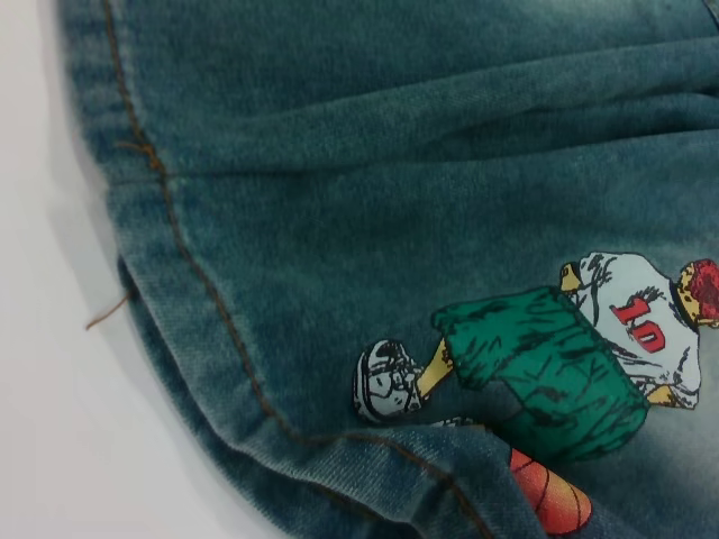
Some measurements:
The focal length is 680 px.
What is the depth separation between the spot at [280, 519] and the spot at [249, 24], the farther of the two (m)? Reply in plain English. The distance from the camera to the spot at [249, 24] exceeds that to the spot at [280, 519] by 0.035 metres.
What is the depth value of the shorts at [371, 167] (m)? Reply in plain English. As far as I can tell, the shorts at [371, 167] are 0.203 metres from the camera.
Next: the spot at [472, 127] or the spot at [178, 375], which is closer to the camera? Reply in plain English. Of the two, the spot at [472, 127] and the spot at [178, 375], the one nearest the camera is the spot at [178, 375].
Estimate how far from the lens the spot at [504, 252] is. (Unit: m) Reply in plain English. From where the picture was taken, the spot at [504, 252] is about 0.220 metres away.
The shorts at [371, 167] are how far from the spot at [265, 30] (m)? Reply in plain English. A string stretched from the spot at [265, 30] to the shorts at [371, 167] would measure 0.055 metres.
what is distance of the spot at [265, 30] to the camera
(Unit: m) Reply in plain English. The scene depth at the spot at [265, 30] is 0.213 metres.
